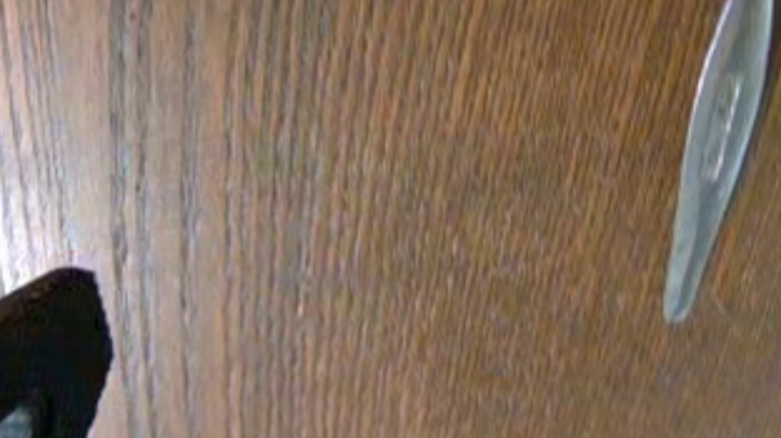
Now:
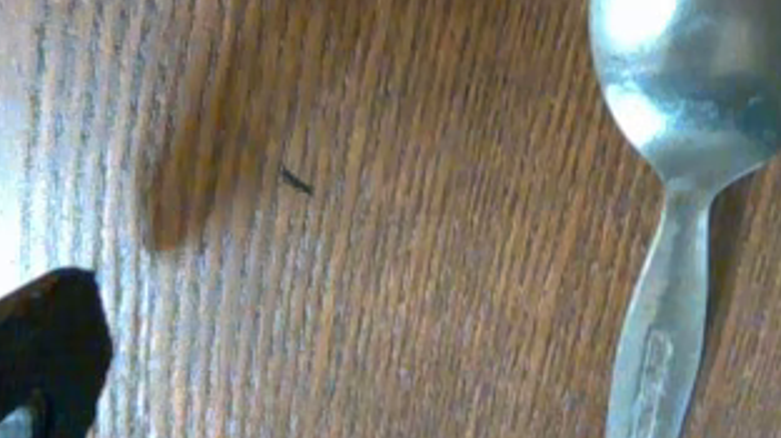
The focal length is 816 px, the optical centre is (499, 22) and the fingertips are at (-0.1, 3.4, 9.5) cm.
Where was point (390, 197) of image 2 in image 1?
out of view
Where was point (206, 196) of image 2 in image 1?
out of view
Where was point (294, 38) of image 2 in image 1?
out of view
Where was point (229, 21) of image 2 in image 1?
out of view
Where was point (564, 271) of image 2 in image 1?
[652, 36]
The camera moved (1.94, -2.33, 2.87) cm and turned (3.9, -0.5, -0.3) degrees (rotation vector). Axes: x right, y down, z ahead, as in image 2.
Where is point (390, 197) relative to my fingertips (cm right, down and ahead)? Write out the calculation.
In image 1: out of view, so can't triangulate
Depth ≈ 10.9 cm
Right of the camera = (x - centre x) · depth / focal length = (390 - 499) · 10.9 / 816 = -1.5 cm
Down from the camera = (y - centre y) · depth / focal length = (197 - 22) · 10.9 / 816 = 2.3 cm
Offset = (right, down, depth) - fingertips = (-1.5, 2.3, 10.9) - (-0.1, 3.4, 9.5) = (-1.4, -1.1, 1.4) cm
Would the fingertips close on that exact spot? no
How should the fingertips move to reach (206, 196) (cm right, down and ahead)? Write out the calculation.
In image 1: out of view, so can't triangulate
Depth ≈ 10.5 cm
Right of the camera = (x - centre x) · depth / focal length = (206 - 499) · 10.5 / 816 = -3.8 cm
Down from the camera = (y - centre y) · depth / focal length = (196 - 22) · 10.5 / 816 = 2.2 cm
Offset = (right, down, depth) - fingertips = (-3.8, 2.2, 10.5) - (-0.1, 3.4, 9.5) = (-3.7, -1.2, 1.0) cm
Would the fingertips close on that exact spot? maybe
